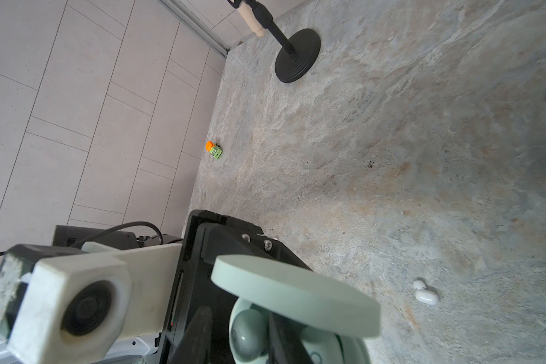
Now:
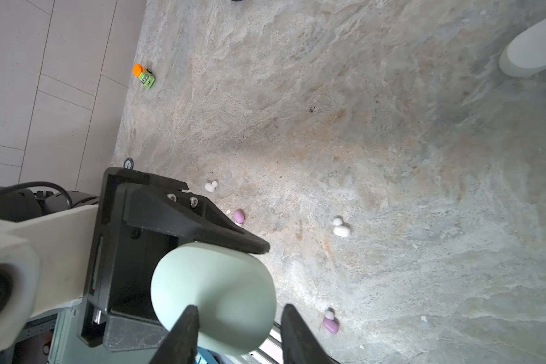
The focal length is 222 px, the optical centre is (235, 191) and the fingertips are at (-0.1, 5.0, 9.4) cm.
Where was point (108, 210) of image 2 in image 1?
[189, 249]
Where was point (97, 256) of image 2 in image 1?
[177, 291]
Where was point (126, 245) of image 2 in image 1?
[202, 283]
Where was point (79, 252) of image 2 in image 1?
[163, 286]
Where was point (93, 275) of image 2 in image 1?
[172, 311]
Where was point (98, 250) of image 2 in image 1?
[178, 286]
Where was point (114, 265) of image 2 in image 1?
[190, 301]
